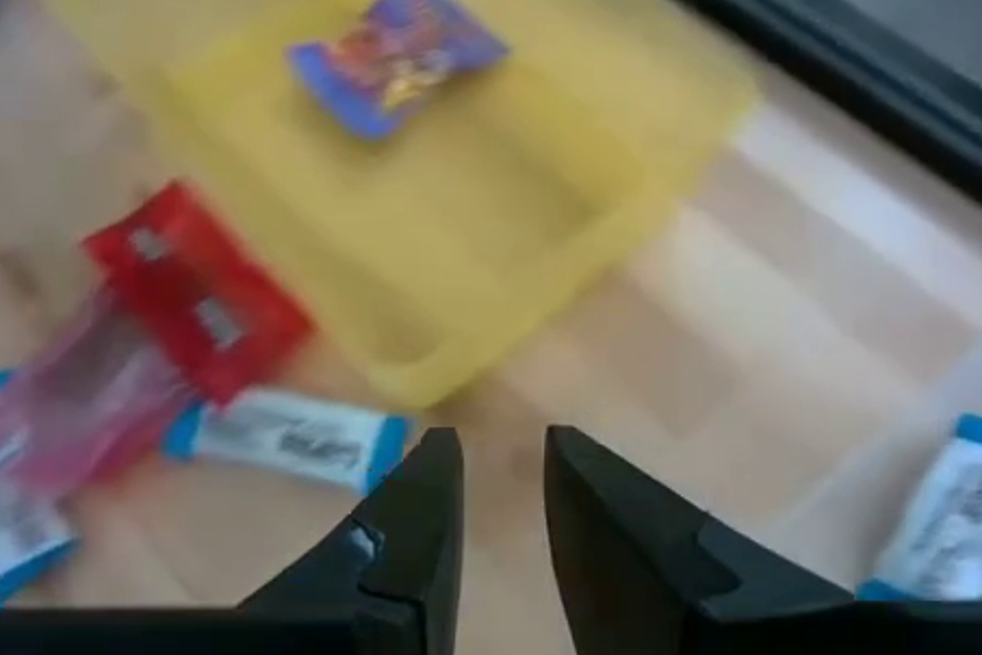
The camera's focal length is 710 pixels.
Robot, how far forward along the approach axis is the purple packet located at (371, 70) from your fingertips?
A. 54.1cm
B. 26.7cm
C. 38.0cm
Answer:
B. 26.7cm
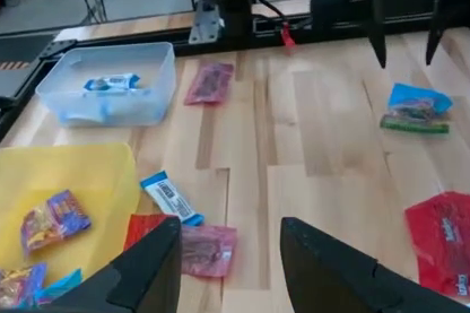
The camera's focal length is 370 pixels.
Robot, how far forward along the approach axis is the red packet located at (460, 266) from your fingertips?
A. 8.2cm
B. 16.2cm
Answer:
B. 16.2cm
